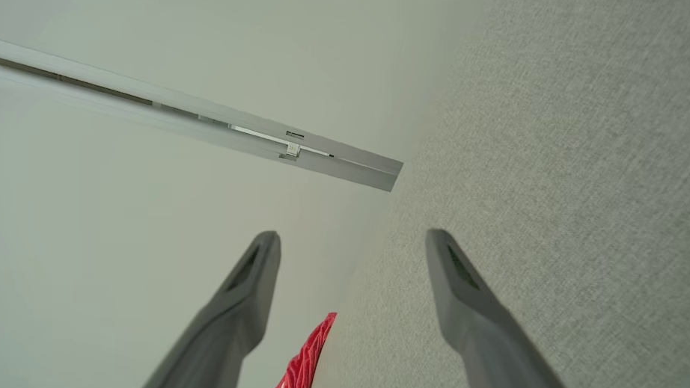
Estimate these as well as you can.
Q: Which sits in front relative to the camera, the spot at 548,86 or the spot at 247,269?
A: The spot at 247,269.
Q: Which sits in front relative to the camera, the spot at 555,262 or the spot at 414,228?
A: The spot at 555,262.
Q: Which sits in front relative to the camera, the spot at 84,330 or the spot at 182,205?
A: The spot at 182,205.
Q: Give me the depth of the spot at 25,115. Roughly is fine.
A: About 0.68 metres.
Q: how far is the spot at 25,115 from the spot at 182,205 in real life
Roughly is fine.
A: About 0.33 metres.
